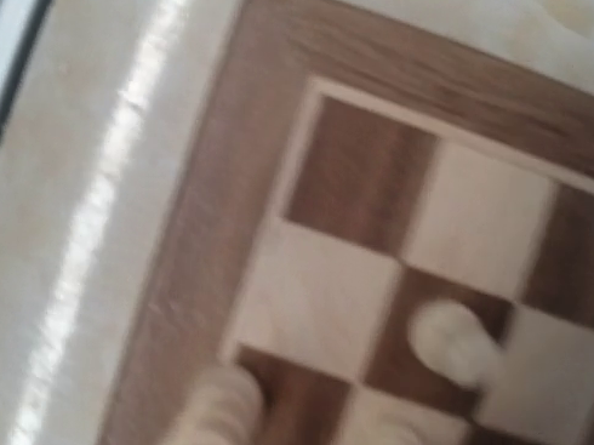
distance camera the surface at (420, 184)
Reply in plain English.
Somewhere near 0.143 metres.
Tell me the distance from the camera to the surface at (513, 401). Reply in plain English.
Close to 0.144 metres.
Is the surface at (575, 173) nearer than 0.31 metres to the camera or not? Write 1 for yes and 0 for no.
1
